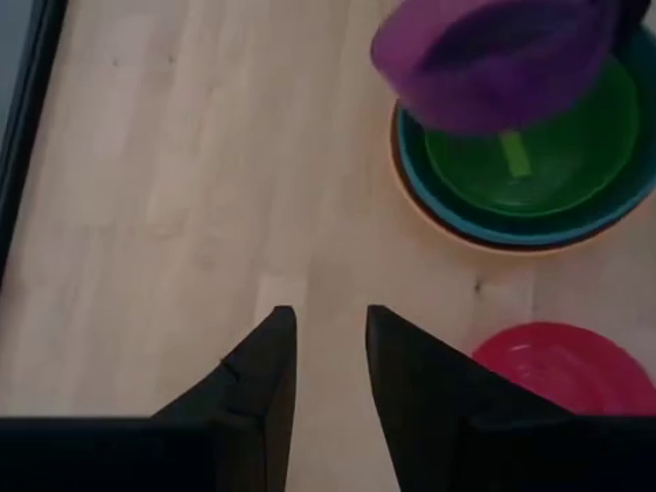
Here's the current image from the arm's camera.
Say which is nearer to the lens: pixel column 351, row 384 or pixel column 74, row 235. pixel column 351, row 384
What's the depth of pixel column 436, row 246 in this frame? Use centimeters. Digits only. 35.6
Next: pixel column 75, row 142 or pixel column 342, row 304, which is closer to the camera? pixel column 342, row 304
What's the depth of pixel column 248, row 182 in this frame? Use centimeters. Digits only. 40.0
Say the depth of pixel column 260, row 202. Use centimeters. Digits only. 39.4
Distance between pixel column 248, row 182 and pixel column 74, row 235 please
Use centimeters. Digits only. 19.5
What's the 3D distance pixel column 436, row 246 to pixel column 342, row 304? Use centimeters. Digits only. 8.8
